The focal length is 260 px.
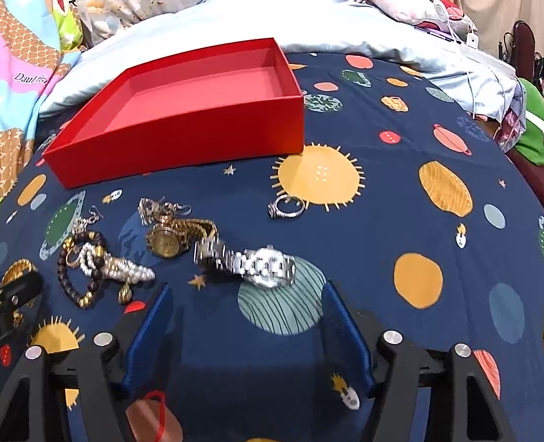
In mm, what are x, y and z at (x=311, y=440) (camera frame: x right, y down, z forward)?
(21, 101, 88)

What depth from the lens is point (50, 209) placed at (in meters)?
0.195

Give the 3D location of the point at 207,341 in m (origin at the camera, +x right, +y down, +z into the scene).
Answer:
(-0.033, 0.063, 0.123)

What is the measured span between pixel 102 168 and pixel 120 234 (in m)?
0.073

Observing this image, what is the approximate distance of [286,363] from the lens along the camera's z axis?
0.115 m

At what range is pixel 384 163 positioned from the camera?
0.198 metres

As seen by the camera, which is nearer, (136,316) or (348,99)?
(136,316)

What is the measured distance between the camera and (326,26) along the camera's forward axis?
45.7 centimetres

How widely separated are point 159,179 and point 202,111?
0.232ft

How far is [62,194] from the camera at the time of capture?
0.206 meters

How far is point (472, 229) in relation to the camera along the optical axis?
15.3 centimetres

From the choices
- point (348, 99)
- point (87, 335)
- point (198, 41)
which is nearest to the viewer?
point (87, 335)

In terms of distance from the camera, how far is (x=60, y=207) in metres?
0.195

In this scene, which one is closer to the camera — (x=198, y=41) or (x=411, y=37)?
(x=198, y=41)

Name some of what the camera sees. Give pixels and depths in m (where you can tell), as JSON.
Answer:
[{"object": "pale blue pillow", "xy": [289, 21], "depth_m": 0.508}, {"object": "silver ring", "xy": [287, 207]}, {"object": "silver watch", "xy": [255, 262], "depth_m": 0.142}, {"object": "red box", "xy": [184, 114], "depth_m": 0.168}, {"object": "green cap", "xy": [538, 131]}]

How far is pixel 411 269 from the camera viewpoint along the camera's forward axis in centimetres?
14.0

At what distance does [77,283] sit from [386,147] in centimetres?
27.3

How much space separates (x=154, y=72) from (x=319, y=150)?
0.308 m
